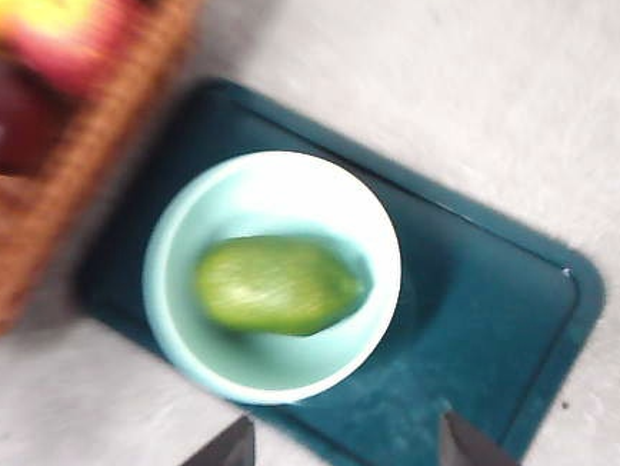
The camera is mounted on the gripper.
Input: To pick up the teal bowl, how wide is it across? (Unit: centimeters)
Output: 12.3
